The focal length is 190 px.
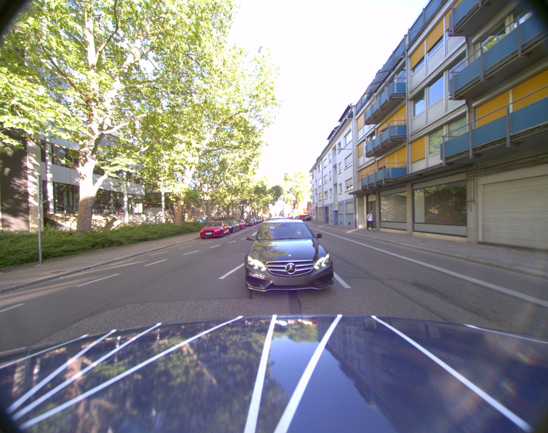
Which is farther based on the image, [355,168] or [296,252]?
[355,168]

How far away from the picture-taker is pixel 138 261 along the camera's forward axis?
8364mm

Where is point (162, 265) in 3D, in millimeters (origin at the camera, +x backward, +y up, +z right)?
(-7240, -1775, -4240)

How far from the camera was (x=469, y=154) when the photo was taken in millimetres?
7287

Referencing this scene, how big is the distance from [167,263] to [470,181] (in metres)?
13.4

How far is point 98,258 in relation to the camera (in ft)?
28.5

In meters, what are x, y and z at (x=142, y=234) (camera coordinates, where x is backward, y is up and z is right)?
(-12.94, -1.08, -8.95)

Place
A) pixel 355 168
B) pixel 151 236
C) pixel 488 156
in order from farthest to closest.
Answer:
pixel 355 168 → pixel 151 236 → pixel 488 156

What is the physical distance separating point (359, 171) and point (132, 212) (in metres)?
31.7

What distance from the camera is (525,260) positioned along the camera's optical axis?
611cm

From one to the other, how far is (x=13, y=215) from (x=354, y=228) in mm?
26646

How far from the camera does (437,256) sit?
25.1 feet

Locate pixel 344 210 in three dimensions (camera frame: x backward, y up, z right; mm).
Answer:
(-24989, 1057, 8953)

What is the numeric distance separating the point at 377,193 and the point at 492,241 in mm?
9182

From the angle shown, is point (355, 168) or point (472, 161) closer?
point (472, 161)

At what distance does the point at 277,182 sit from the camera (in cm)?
6123

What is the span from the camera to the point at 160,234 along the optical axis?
14.5m

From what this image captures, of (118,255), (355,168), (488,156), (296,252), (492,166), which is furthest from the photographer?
(355,168)

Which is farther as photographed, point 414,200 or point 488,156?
point 414,200

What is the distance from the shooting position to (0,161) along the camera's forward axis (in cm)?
1171

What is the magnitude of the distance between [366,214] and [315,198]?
2550 centimetres

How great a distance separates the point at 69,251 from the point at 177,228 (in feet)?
30.8

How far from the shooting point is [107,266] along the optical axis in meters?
7.56
